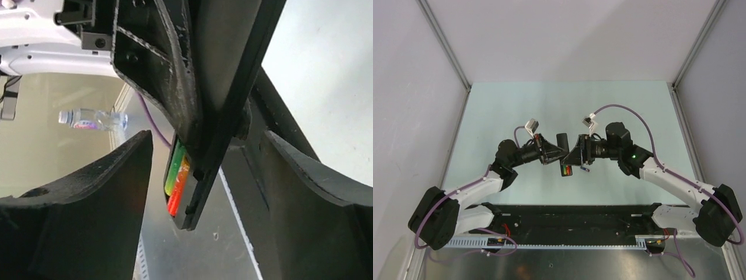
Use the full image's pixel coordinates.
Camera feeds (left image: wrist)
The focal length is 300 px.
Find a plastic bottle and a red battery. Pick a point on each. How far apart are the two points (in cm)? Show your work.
Plastic bottle: pixel (93, 119), depth ~ 81.9 cm
Red battery: pixel (177, 192), depth ~ 15.5 cm
Difference in the image plane ~ 30.1 cm
Depth difference = 81.9 - 15.5 = 66.4 cm
Distance = sqrt(difference in the image plane**2 + depth difference**2) = sqrt(30.1**2 + 66.4**2) = 72.9 cm
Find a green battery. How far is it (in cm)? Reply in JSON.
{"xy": [179, 161], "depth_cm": 15.1}
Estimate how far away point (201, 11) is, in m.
0.115
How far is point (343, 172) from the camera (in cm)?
32.5
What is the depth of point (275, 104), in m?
0.426
